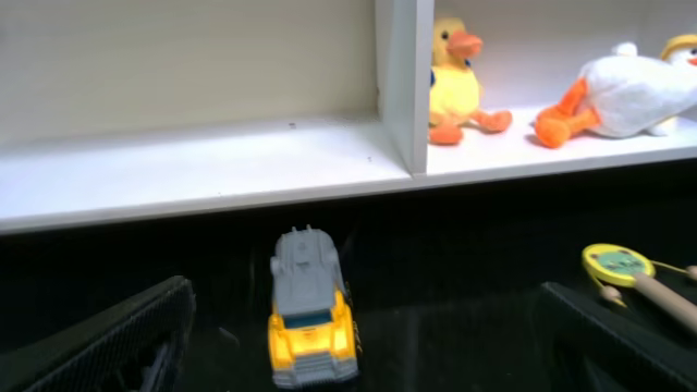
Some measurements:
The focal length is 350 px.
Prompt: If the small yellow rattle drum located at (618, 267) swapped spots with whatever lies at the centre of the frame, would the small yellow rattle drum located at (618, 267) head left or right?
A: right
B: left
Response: B

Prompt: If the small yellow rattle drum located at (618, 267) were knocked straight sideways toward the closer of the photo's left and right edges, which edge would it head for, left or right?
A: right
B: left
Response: A

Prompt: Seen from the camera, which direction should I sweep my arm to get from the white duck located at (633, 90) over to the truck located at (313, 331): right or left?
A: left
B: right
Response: A

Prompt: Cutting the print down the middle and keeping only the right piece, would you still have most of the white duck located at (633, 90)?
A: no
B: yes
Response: B

